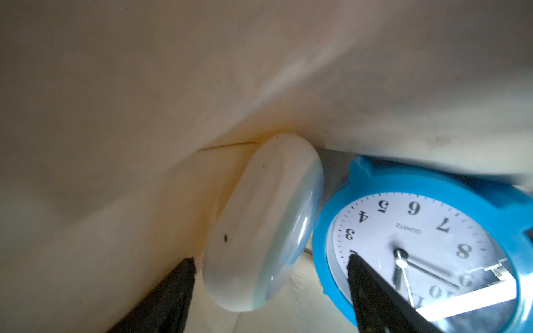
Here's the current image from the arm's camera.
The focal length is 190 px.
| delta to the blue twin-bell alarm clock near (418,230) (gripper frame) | Right 3 inches, up 0 inches, forward 1 inch. |
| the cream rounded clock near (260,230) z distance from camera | 4 inches. |
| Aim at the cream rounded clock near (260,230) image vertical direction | Up. |
